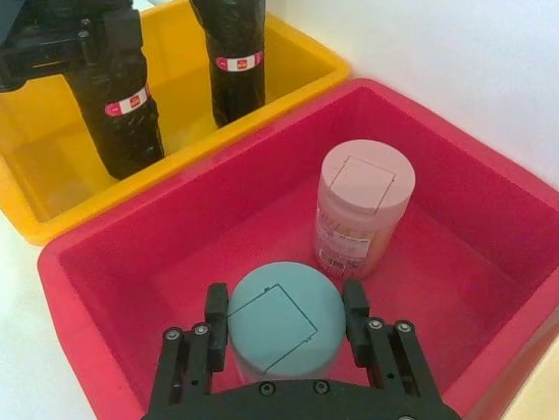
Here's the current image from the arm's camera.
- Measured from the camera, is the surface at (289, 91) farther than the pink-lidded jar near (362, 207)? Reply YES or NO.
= YES
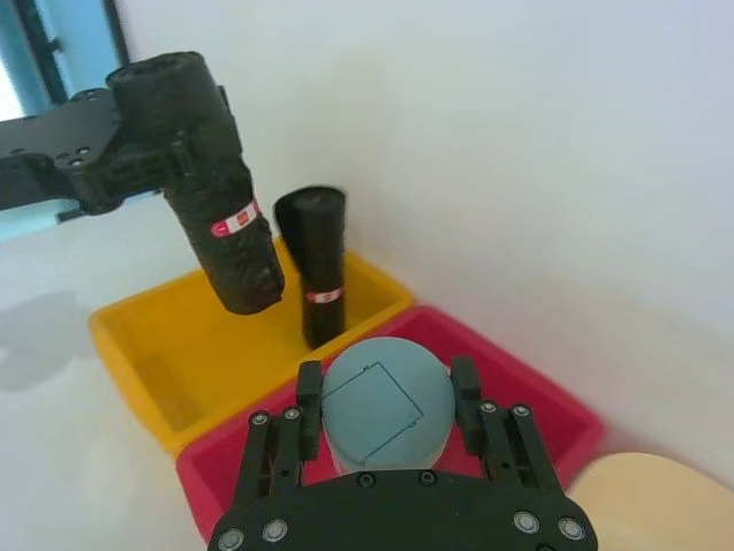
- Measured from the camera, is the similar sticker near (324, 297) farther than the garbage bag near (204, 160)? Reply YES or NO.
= YES
